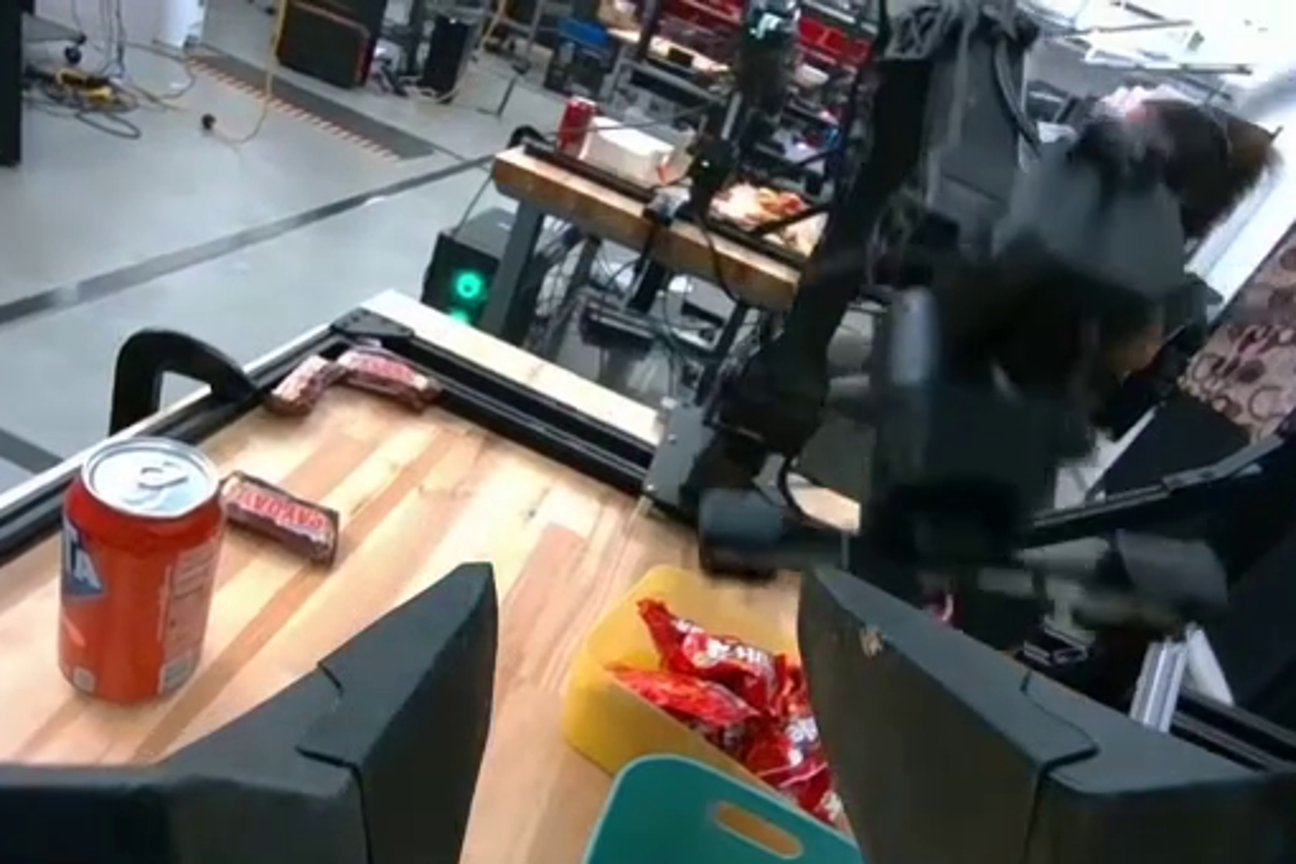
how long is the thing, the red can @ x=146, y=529 12.8 centimetres
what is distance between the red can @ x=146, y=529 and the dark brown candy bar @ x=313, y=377 34.6 centimetres
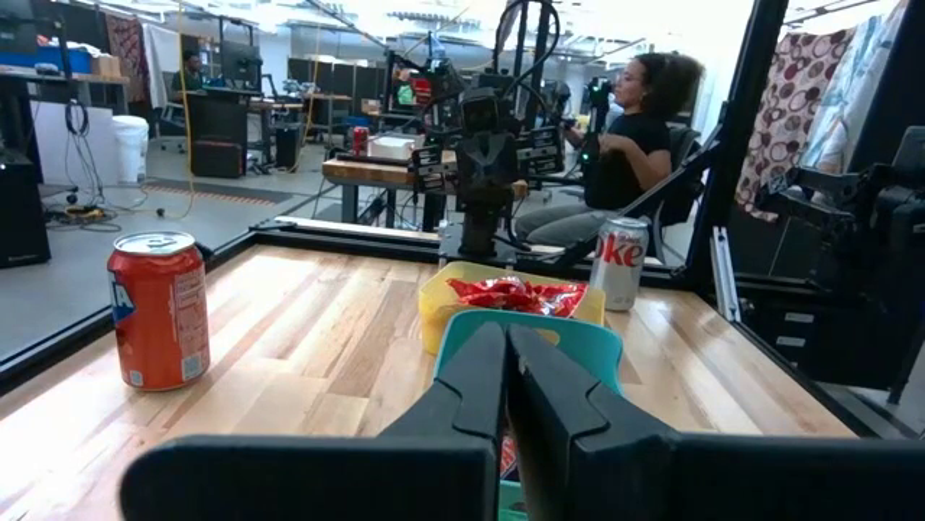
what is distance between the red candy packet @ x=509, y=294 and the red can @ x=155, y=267 30.9 centimetres
